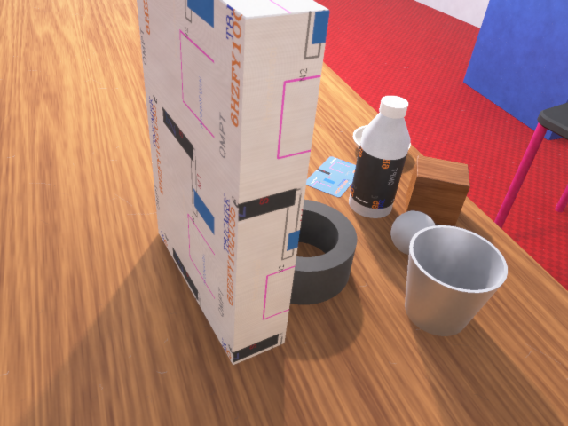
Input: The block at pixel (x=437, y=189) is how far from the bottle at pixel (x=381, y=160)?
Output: Approx. 84 mm
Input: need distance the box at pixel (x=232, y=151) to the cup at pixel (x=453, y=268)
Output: Approx. 306 mm
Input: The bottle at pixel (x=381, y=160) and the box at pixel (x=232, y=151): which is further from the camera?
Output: The bottle
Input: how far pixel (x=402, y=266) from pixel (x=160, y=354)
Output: Approx. 279 mm
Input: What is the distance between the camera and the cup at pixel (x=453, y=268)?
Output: Approx. 522 mm
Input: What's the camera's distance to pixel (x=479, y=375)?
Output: Approx. 463 mm
